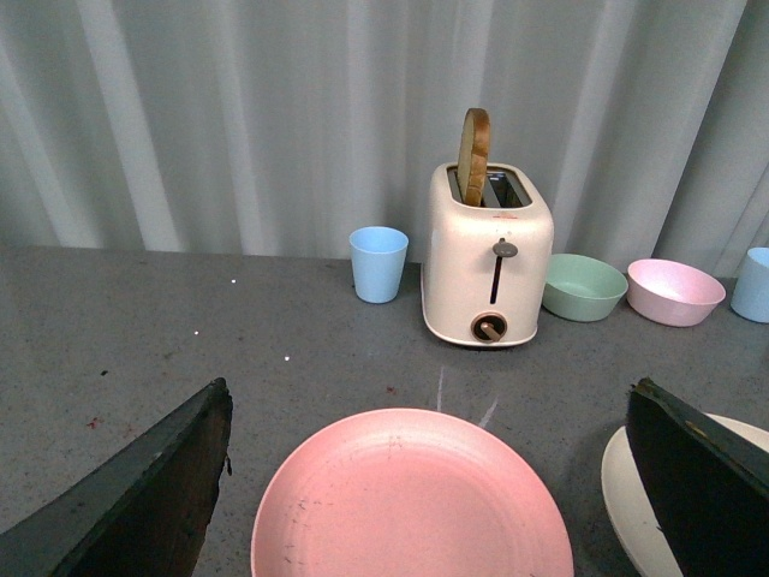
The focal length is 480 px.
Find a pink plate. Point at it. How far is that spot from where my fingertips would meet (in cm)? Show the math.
Where the fingertips would meet: at (426, 396), depth ≈ 10.2 cm
Pink plate: at (393, 492), depth ≈ 40.3 cm
Forward = object depth - fingertip depth = 40.3 - 10.2 = 30.1 cm
Right of the fingertips ≈ -0.1 cm
Down from the fingertips ≈ 14.4 cm
Distance = sqrt(forward^2 + right^2 + down^2) = sqrt(30.1^2 + (-0.1)^2 + 14.4^2) = 33.4 cm
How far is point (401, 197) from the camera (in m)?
0.733
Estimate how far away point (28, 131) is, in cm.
64.5
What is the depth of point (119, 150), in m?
0.664
